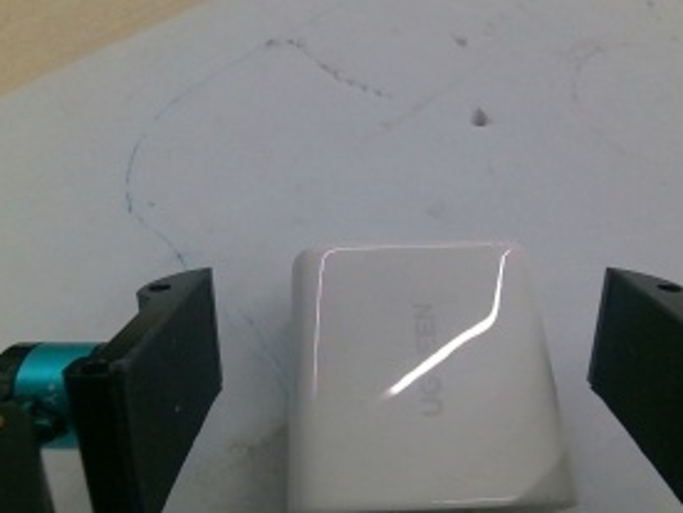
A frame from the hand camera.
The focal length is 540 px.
The glossy white plastic plug-in charger appears at a camera distance of 0.087m.
The width across the glossy white plastic plug-in charger works out to 0.043m.
